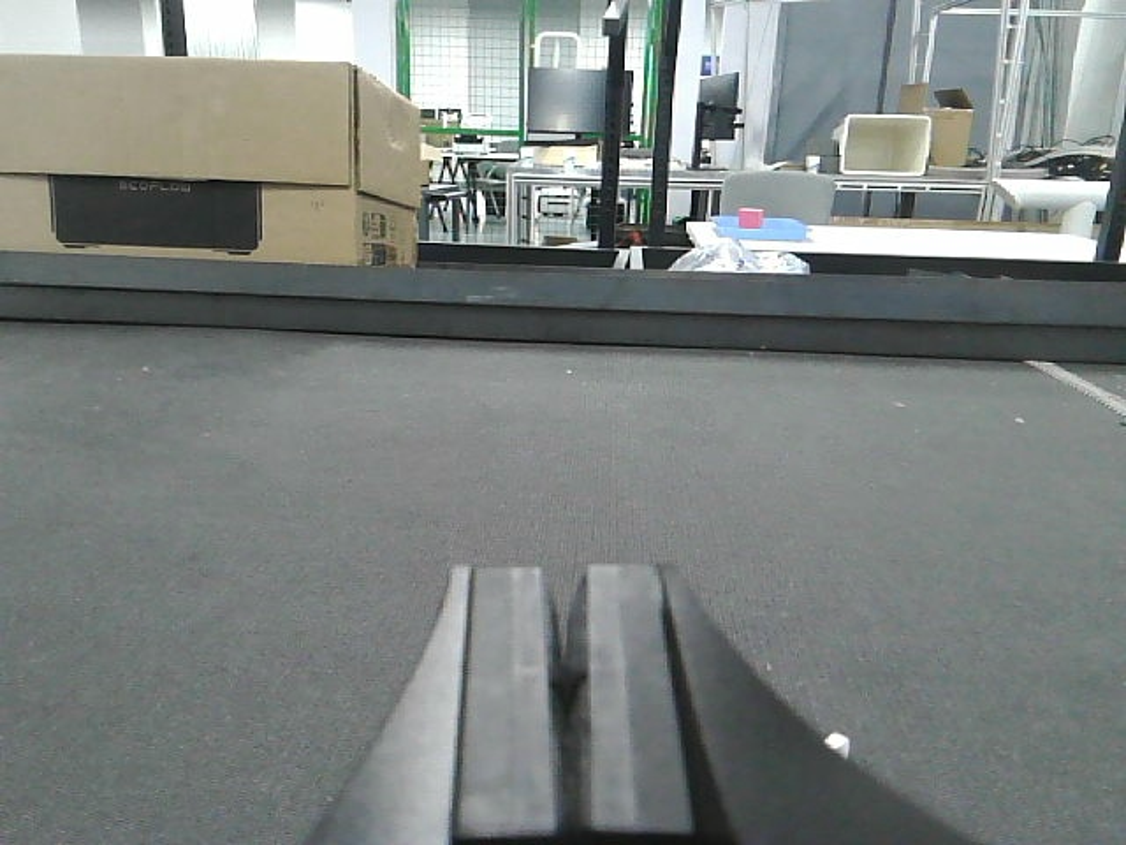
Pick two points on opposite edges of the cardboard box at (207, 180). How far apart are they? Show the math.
Real size ≈ 20.5 cm
Endpoints: (205, 255), (212, 60)
Apparent size = √((212 - 205)² + (255 - 60)²) = 195 px
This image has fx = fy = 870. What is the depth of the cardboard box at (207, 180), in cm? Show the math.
Distance = focal length · real size / apparent size = 870 · 20.5 / 195 = 91.5 cm
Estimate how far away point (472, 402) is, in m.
0.764
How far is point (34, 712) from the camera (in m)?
0.356
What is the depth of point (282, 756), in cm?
33.8
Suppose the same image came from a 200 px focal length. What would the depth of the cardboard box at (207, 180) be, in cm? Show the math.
Distance = focal length · real size / apparent size = 200 · 20.5 / 195 = 21.0 cm
